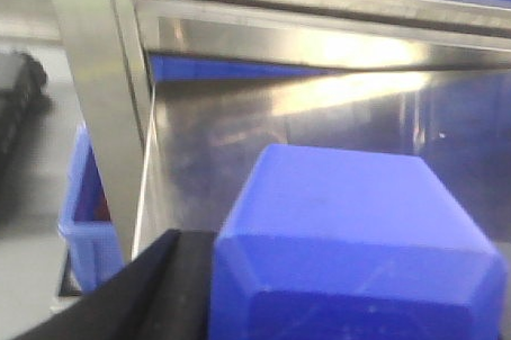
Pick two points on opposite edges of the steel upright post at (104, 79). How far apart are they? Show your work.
Real span ≈ 6.6 cm
Endpoints: (75, 87), (148, 69)
Span in the image = sqrt((148 - 75)^2 + (87 - 69)^2) = 75 px
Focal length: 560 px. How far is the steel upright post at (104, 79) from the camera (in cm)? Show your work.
Distance = focal length * real span / span in the image = 560 * 6.6 / 75 = 49.3 cm
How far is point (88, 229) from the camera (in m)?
0.727
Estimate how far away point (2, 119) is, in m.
1.465
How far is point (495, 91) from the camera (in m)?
0.567
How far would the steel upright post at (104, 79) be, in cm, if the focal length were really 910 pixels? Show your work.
Distance = focal length * real span / span in the image = 910 * 6.6 / 75 = 80.1 cm
